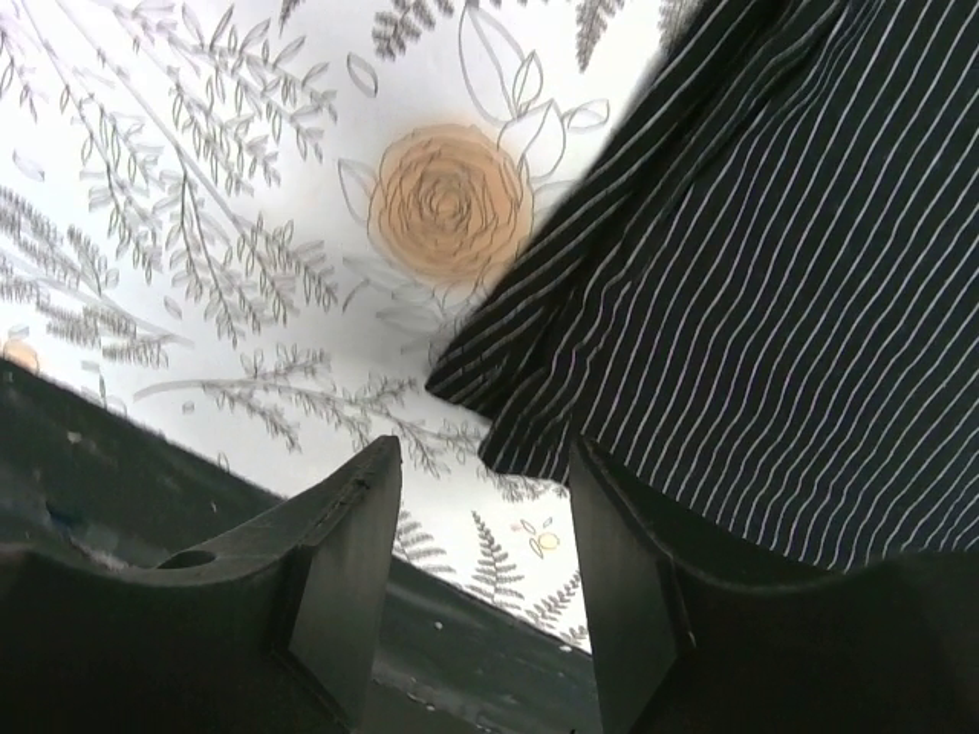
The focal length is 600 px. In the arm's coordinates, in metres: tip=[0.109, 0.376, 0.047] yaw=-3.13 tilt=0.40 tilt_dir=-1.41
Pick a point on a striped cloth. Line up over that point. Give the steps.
Striped cloth: at (742, 309)
Going straight down, the gripper lands at: (492, 395)
Offset right in the picture: about 0.063 m
Offset up in the picture: about 0.030 m
Picture right, in the arm's axes = (cos(yaw), sin(yaw)) = (cos(-3.13), sin(-3.13)) = (-1.000, -0.012)
Picture up, in the arm's axes = (-sin(yaw), cos(yaw)) = (0.012, -1.000)
Move = offset right * picture right + offset up * picture up = 0.063 * (-1.000, -0.012) + 0.030 * (0.012, -1.000) = (-0.063, -0.031) m
Goal = tip + move = (0.109, 0.376) + (-0.063, -0.031) = (0.046, 0.345) m
Length of the move = sqrt((-0.063)^2 + (-0.031)^2) = 0.070 m
Lined up before the move (within 0.02 m)? 0.070 >= 0.02, so no
